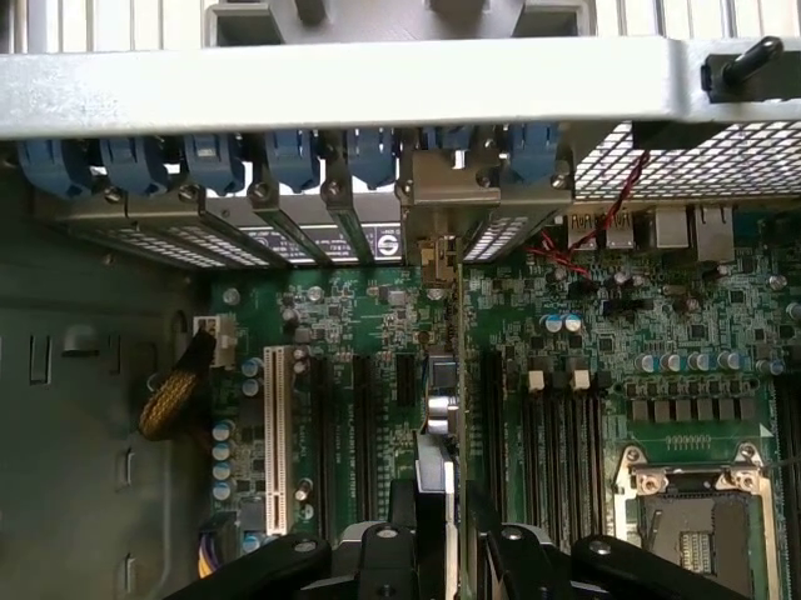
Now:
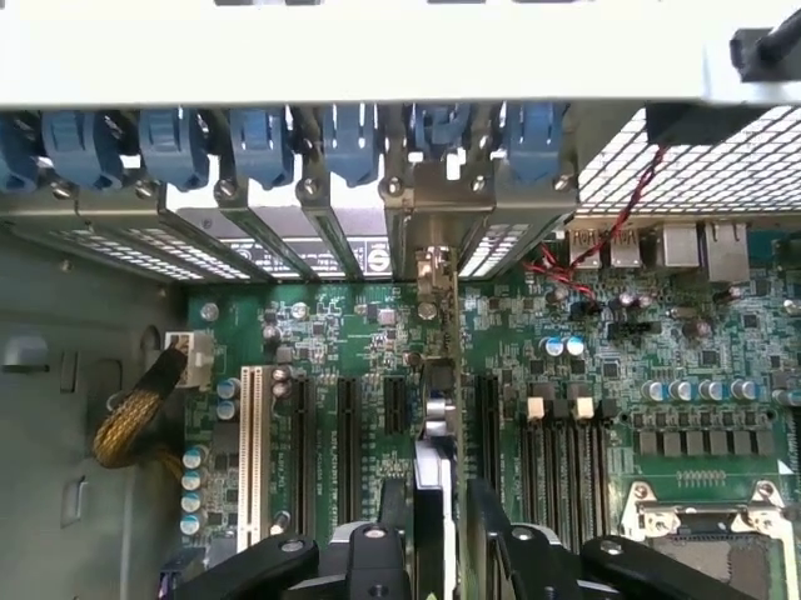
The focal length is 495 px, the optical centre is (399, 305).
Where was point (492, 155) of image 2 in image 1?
[496, 157]
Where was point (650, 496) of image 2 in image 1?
[641, 459]
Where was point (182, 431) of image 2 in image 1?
[210, 407]
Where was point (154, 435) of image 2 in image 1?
[187, 411]
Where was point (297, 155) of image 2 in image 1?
[322, 160]
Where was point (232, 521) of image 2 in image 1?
[259, 488]
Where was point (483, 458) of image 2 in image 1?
[488, 426]
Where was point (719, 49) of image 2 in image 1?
[690, 74]
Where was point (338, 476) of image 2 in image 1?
[355, 446]
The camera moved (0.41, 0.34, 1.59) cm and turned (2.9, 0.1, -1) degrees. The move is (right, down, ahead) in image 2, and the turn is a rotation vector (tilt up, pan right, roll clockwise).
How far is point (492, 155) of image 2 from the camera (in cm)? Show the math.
Same point in image 1: (496, 157)
Lens distortion: small
With the camera's turn undone = (496, 157) rotated by (-2.9, -0.1, 1) degrees = (496, 186)
Parallax in y = 186 - 155 = 31 px
Pixels from centre = 186 - 305 = -119 px
Depth = (focal length * move down - pixels from centre * move ahead) / parallax = (495 * 0.34 - (-119) * 1.59) / 31 = (168.3 - (-189.21)) / 31 = 357.51 / 31 = 11.5 cm
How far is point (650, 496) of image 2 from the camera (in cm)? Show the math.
Same point in image 1: (641, 459)
Lens distortion: small
With the camera's turn undone = (641, 459) rotated by (-2.9, -0.1, 1) degrees = (641, 491)
Parallax in x = 641 - 650 = -9 px, too small to triangulate
Estimated depth ~ 21.5 cm
